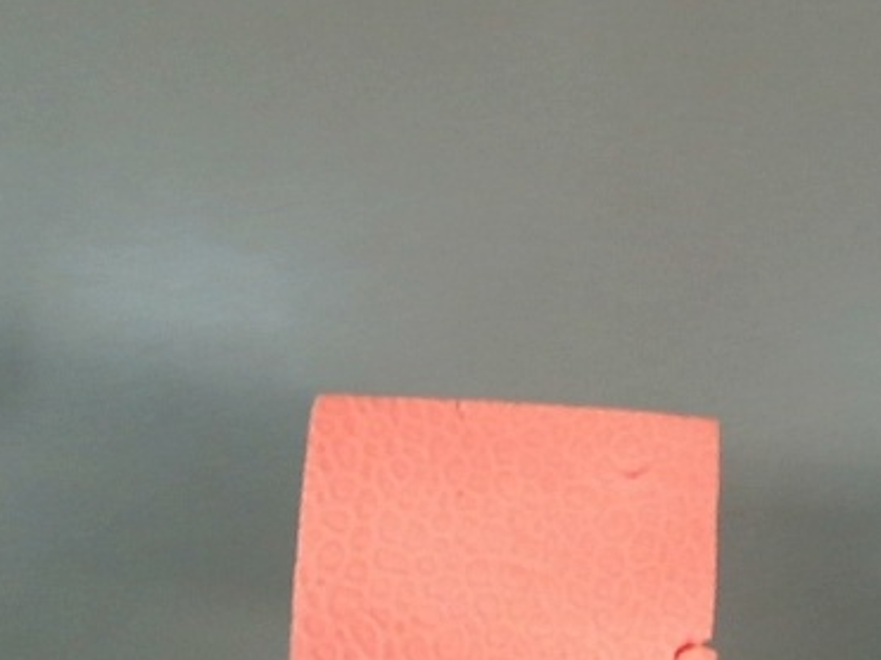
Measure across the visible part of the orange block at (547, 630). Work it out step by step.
Real size: about 5.6 cm
Opposite edges: (296, 623), (709, 635)
Size in pixels = sqrt((709 - 296)^2 + (635 - 623)^2) = 413 px
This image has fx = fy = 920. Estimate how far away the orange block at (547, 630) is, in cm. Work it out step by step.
Depth = focal length * real size / size in pixels = 920 * 5.6 / 413 = 12.5 cm
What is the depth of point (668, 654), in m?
0.126
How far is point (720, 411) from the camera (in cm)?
34.2
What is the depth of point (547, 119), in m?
0.350
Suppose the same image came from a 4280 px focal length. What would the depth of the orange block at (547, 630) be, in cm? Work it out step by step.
Depth = focal length * real size / size in pixels = 4280 * 5.6 / 413 = 58.0 cm
